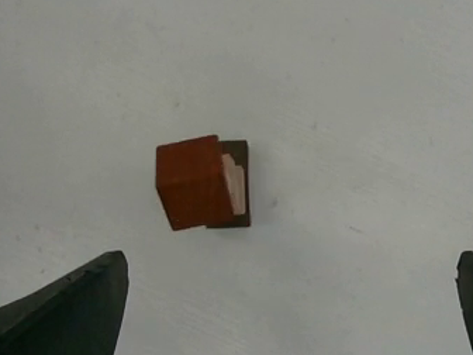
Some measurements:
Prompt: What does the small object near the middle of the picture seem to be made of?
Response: Possibly painted or stained wood

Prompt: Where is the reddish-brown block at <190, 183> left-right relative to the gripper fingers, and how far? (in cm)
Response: Left by 5.1 cm.

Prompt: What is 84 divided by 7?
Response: 12

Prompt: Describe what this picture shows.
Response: A small reddish-brown block with a darker part and pale pieces beside it sits on a light grey surface, with dark gripper fingers at the lower left and right edges.

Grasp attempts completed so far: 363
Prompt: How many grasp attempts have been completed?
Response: 363 grasp attempts

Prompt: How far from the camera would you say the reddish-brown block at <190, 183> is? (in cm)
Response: 26.1 cm.

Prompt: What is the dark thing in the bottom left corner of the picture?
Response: It looks like one of the gripper's fingers.

